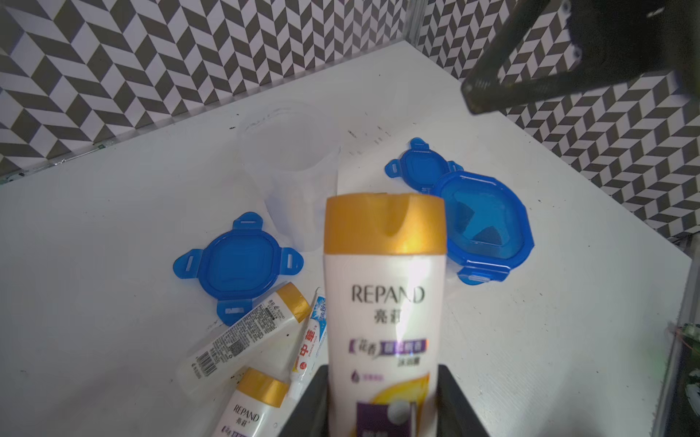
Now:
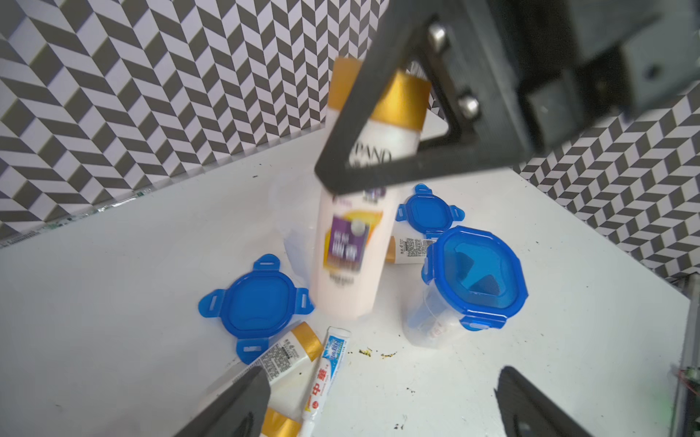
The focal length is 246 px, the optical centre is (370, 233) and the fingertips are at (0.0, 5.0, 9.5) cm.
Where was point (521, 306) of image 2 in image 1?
[525, 257]
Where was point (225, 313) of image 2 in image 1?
[203, 273]
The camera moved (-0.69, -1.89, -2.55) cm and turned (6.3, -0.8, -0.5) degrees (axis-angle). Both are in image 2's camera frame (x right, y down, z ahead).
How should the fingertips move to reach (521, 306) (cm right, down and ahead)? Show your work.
Same point in image 1: (525, 257)
Lens distortion: small, but non-square pixels can throw off triangulation
Estimated depth: about 19.7 cm
Right of the camera: about 11.9 cm
Down from the camera: about 5.4 cm
Offset = (right, down, depth) - fingertips = (11.9, 5.4, 19.7) - (0.0, 5.0, 9.5) = (11.9, 0.4, 10.2) cm
Would the fingertips close on that exact spot? no
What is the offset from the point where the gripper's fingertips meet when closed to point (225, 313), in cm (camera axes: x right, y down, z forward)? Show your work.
Same point in image 1: (203, 273)
Lens distortion: small
With the camera's turn undone = (203, 273) rotated by (-6.3, 0.8, 0.5) degrees = (204, 299)
Shift in x = 204 - 225 = -21 px
Pixels from centre = 204 - 370 = -166 px
Depth = (focal length * move right - pixels from centre * move ahead) / shift = (246 * (-0.69) - (-166) * (-2.55)) / (-21) = (-169.74 - 423.3) / (-21) = -593.04 / (-21) = 28.2 cm
Right of the camera: about -16.9 cm
Down from the camera: about 8.6 cm
Offset = (right, down, depth) - fingertips = (-16.9, 8.6, 28.2) - (0.0, 5.0, 9.5) = (-16.9, 3.6, 18.7) cm
Would the fingertips close on that exact spot? no
